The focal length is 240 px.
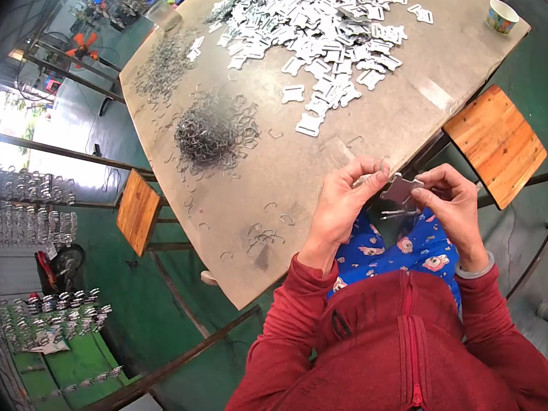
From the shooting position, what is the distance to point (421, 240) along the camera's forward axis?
0.498 metres

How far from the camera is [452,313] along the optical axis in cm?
29.5

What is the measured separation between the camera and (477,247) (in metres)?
0.210

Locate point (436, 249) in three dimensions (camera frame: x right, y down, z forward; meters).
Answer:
(0.361, 0.103, 0.434)

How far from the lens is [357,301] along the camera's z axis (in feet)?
1.247

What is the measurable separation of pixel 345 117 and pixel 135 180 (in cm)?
92.7

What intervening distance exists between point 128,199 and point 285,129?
2.798 ft

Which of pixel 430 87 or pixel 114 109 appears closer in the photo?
pixel 430 87

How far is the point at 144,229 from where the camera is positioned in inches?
35.12

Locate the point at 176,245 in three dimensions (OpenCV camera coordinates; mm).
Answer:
(-481, 191, 1075)

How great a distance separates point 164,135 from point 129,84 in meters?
0.472

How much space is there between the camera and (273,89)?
50.8 cm

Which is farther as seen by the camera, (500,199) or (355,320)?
(500,199)

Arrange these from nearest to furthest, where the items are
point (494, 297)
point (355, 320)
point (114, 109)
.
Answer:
point (494, 297)
point (355, 320)
point (114, 109)

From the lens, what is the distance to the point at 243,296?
50.2 cm

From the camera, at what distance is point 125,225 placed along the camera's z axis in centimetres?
94.9

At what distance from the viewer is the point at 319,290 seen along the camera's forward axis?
1.003ft

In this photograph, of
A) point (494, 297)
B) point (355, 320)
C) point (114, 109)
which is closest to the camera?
point (494, 297)

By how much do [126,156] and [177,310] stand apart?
155.7cm

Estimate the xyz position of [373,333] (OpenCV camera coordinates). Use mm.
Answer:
(118, 162, 244)

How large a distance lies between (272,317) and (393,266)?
286 millimetres

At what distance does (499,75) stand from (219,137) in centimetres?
166.3

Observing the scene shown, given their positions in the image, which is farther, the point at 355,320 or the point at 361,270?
the point at 361,270
